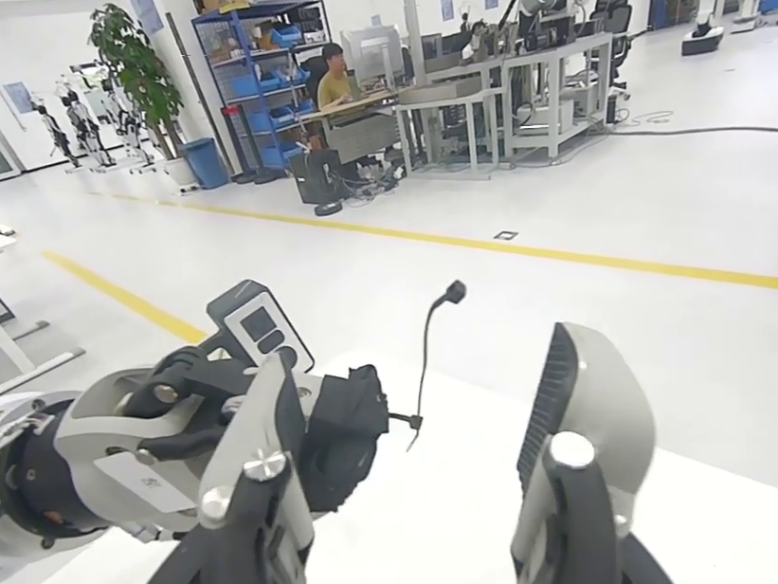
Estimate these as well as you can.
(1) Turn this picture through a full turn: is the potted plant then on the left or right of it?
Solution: Left.
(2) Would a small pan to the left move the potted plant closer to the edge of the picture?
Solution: No.
